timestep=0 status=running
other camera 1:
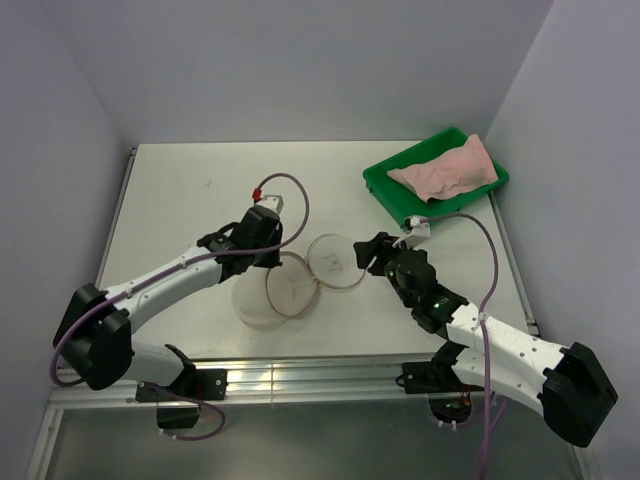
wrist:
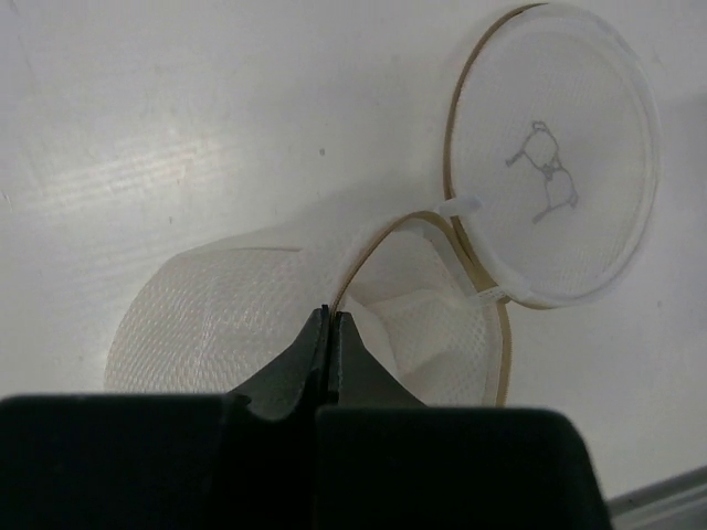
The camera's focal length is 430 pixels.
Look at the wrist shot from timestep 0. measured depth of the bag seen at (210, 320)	0.238 m
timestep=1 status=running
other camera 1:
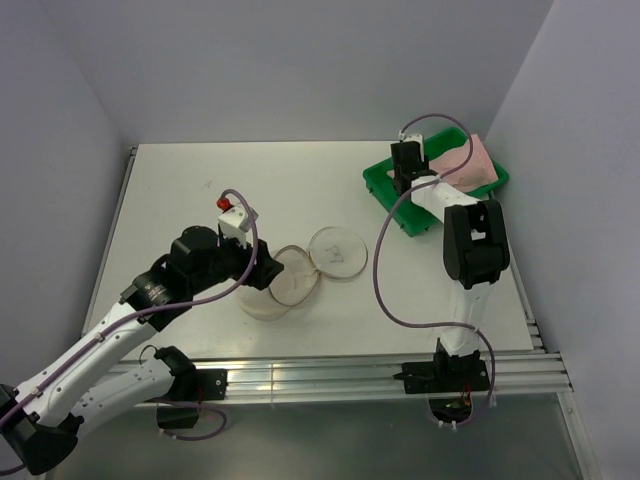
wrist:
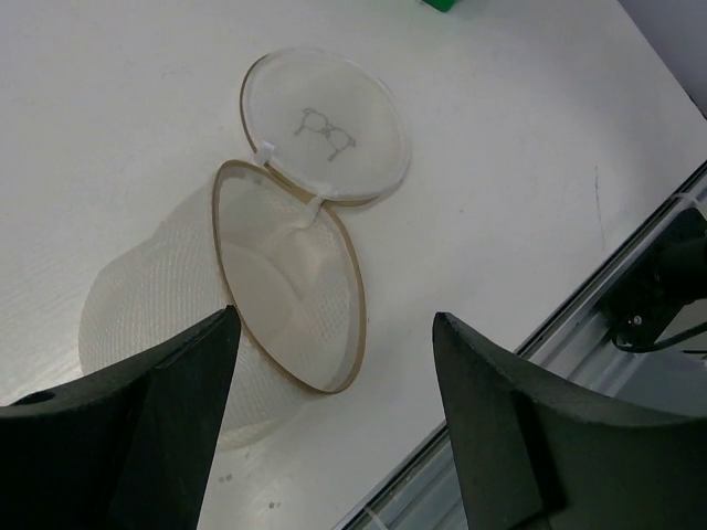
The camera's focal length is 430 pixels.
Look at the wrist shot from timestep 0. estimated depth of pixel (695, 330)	0.296 m
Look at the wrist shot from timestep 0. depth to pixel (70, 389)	0.229 m
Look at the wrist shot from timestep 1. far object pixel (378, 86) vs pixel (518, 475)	pixel (378, 86)
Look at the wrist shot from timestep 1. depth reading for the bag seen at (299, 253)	0.368 m
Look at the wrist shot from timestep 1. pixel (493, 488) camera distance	0.088 m
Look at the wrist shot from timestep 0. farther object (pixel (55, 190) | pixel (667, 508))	pixel (667, 508)
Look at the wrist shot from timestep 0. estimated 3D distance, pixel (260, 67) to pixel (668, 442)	0.371 m
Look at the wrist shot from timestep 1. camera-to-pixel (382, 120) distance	0.420 m
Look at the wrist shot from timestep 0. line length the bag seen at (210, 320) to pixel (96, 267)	0.063 m
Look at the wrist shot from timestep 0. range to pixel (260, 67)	0.217 m
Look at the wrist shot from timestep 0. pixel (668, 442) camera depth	0.311 m
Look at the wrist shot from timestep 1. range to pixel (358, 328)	0.362 m
